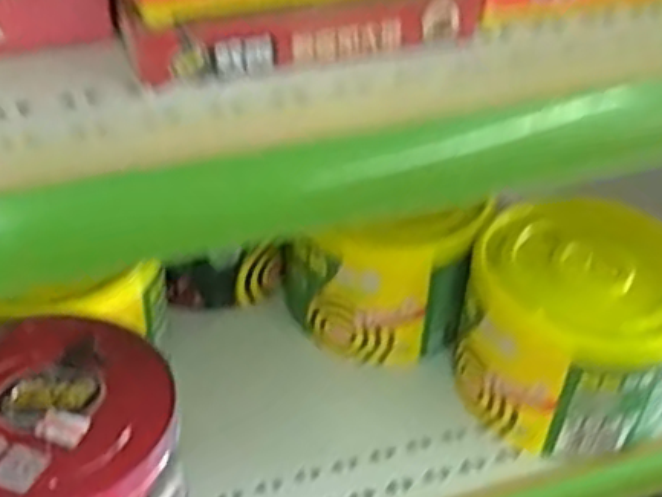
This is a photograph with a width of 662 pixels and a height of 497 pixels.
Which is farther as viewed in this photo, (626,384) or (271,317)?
(271,317)

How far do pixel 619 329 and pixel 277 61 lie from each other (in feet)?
0.90

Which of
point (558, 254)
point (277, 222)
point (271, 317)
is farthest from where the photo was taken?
point (271, 317)

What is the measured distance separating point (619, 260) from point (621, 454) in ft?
0.40

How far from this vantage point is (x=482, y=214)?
573 millimetres

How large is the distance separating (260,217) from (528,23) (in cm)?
15.7

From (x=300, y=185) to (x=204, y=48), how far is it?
68mm

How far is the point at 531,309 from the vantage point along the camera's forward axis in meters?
0.52

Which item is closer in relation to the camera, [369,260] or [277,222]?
[277,222]

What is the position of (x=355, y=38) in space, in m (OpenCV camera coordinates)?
(0.009, -0.081, 0.347)

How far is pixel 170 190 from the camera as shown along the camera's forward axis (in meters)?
0.29

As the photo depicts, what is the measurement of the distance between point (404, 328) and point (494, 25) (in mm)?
264

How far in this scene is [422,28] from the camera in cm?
35.6

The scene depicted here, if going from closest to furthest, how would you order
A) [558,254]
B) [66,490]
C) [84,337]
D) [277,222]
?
1. [277,222]
2. [66,490]
3. [84,337]
4. [558,254]

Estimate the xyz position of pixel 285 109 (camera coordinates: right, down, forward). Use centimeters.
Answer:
(-1.7, -5.1, 32.4)

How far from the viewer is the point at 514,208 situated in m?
0.58

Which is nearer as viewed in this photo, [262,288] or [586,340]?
[586,340]

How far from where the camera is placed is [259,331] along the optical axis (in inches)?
25.07

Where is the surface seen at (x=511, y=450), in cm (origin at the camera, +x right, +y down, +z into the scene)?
(11.3, 12.7, 55.8)

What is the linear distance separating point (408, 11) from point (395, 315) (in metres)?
0.27

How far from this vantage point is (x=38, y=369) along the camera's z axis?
1.498ft

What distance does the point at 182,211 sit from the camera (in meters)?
0.29

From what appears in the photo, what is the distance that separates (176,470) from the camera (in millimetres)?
460
